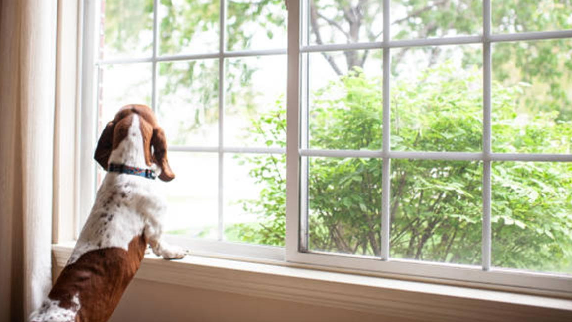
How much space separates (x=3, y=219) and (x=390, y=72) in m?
1.54

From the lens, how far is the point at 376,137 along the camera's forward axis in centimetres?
155

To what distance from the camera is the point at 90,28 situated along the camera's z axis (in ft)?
6.49

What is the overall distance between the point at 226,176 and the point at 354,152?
21.3 inches

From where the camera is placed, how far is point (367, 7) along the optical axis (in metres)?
1.56

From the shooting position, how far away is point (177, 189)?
192 centimetres

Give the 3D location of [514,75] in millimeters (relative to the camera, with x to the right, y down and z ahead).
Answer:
(739, -278, 1484)

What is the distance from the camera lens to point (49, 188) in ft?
5.74

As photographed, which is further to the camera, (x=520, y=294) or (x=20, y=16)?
(x=20, y=16)

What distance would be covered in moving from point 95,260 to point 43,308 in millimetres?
160

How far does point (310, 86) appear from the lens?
1633 millimetres

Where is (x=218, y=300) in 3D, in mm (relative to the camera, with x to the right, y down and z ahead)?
(-234, 487, 1599)

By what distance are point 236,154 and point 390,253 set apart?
69 centimetres

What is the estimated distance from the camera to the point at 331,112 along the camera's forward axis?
1.62 metres

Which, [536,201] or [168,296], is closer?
[536,201]

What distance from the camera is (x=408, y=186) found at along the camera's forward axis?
4.96 ft

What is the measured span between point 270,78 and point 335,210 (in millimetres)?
556

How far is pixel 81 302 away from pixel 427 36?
4.34 feet

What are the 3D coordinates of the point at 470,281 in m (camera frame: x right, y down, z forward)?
(0.55, 0.36, 1.37)

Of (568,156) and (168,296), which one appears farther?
(168,296)

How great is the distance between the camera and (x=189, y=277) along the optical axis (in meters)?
1.62
